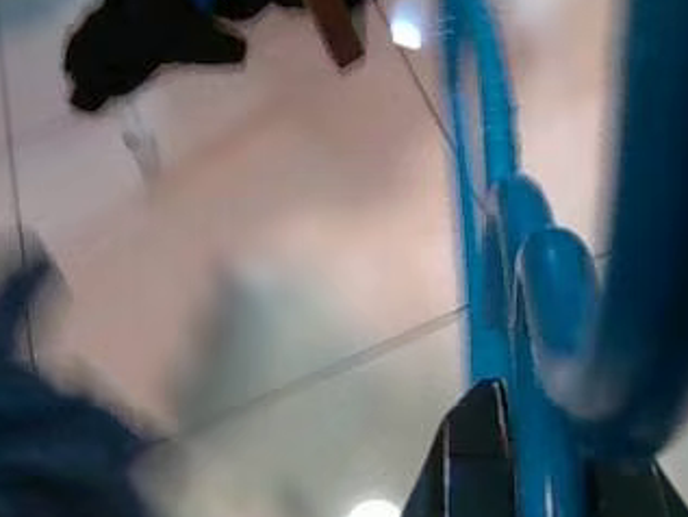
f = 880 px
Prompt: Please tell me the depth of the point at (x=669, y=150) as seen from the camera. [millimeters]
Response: The camera is 50 mm from the point at (x=669, y=150).

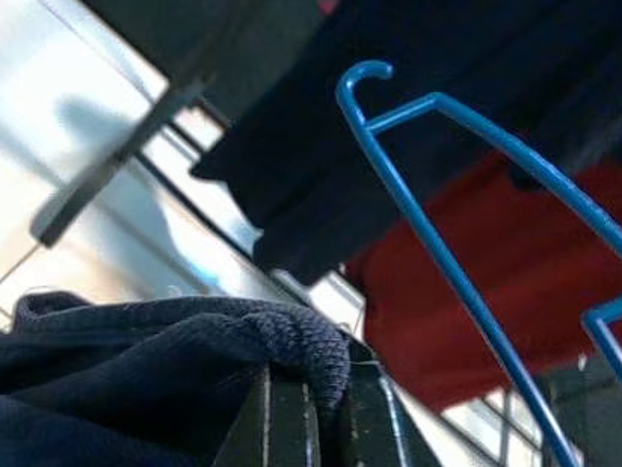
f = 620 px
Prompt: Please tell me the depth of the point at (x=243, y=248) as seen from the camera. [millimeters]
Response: The camera is 1002 mm from the point at (x=243, y=248).

